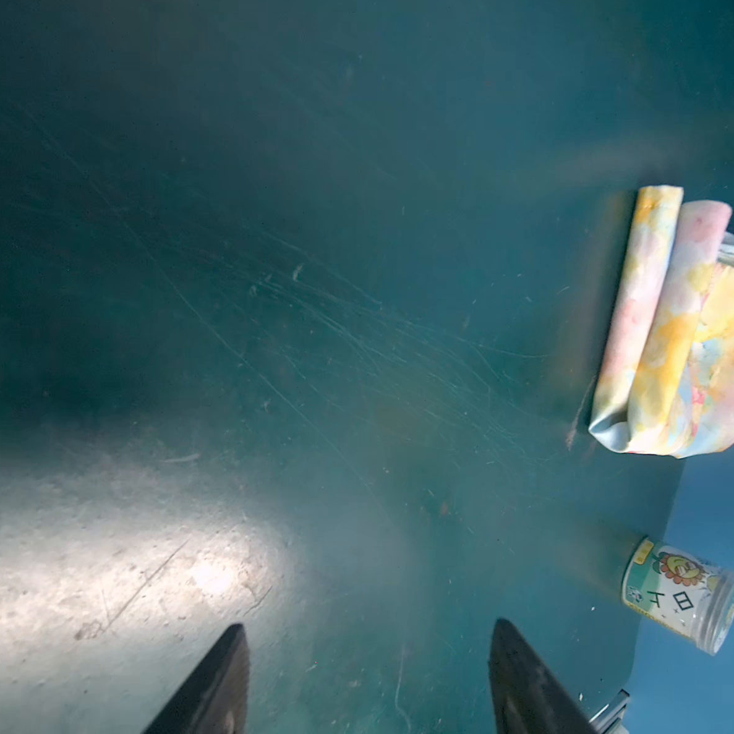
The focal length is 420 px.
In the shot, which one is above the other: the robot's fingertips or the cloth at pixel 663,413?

The cloth at pixel 663,413

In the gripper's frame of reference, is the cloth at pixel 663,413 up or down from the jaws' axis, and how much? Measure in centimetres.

Down 6.9 cm

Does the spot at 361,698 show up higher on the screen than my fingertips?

No

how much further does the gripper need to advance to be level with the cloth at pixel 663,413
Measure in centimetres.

About 19.5 cm

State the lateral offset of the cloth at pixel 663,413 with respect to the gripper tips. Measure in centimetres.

Right 21.2 cm

